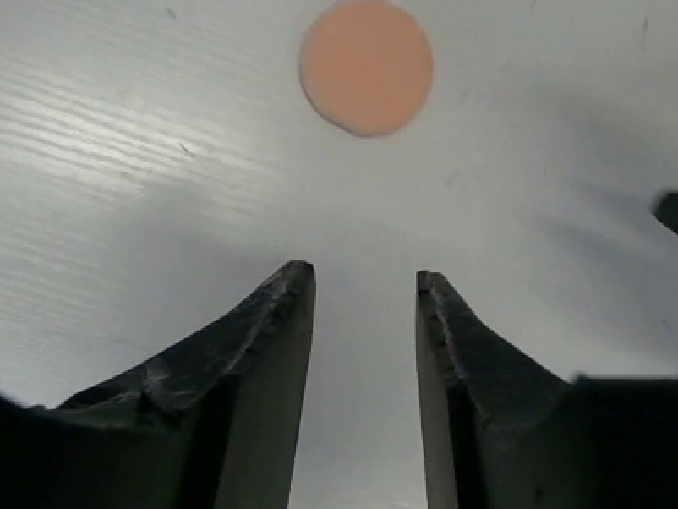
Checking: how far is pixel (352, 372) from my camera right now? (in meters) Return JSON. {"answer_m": 0.300}
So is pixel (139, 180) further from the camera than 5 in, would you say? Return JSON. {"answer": true}
